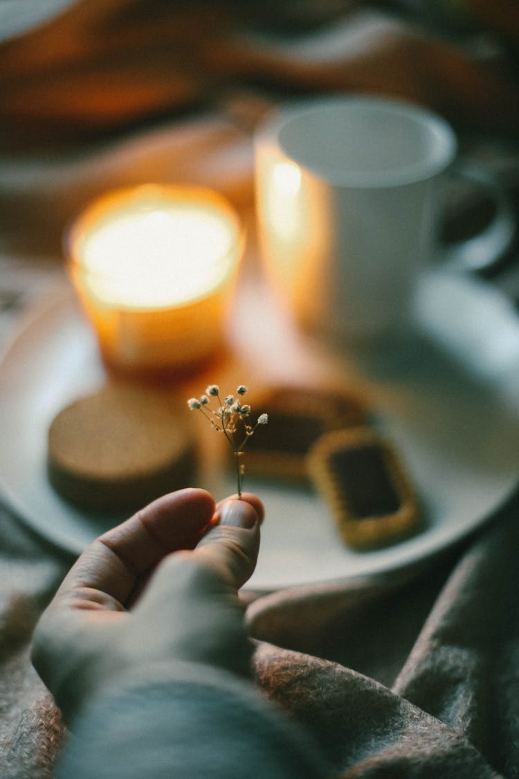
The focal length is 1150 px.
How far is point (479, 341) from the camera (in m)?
0.53
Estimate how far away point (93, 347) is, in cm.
51.3
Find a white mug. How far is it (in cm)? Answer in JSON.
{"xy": [358, 210], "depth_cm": 48.6}
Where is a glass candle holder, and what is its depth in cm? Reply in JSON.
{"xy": [156, 273], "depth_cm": 52.3}
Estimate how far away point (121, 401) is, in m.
0.44
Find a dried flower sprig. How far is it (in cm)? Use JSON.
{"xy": [230, 421], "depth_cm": 34.3}
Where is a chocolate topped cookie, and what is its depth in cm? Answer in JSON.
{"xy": [298, 428], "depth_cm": 46.8}
